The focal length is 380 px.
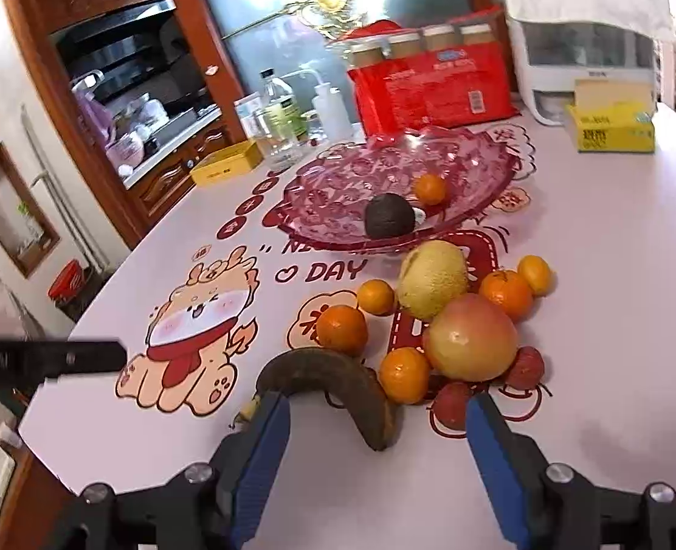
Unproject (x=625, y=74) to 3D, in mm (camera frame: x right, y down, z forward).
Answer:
(449, -342, 400)

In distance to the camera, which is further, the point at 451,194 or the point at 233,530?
the point at 451,194

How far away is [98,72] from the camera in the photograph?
126.7cm

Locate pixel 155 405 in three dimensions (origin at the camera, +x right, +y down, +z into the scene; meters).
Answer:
(-0.207, 0.139, 0.361)

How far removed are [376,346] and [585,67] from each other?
54.9cm

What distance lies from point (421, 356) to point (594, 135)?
1.445ft

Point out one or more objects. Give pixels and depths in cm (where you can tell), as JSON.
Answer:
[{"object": "dark avocado", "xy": [388, 216], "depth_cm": 38.3}, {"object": "blackened banana", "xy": [334, 379], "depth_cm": 27.3}, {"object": "red apple", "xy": [471, 337], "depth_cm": 22.2}, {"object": "yellow apple", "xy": [433, 277], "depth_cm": 27.5}, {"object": "pink glass fruit bowl", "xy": [473, 169]}]

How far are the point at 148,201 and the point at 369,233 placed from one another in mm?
1506

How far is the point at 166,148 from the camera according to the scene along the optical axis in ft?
5.373

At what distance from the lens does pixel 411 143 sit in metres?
0.498

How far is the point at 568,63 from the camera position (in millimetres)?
447

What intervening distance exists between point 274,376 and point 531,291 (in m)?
0.228

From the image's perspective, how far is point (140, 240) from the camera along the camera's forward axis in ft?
4.703

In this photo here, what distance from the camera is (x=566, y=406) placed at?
21.5 centimetres

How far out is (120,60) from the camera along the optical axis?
179.9 cm

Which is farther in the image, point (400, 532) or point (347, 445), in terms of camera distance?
point (347, 445)

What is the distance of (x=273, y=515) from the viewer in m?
0.230

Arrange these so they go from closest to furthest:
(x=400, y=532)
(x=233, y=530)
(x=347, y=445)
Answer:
1. (x=233, y=530)
2. (x=400, y=532)
3. (x=347, y=445)
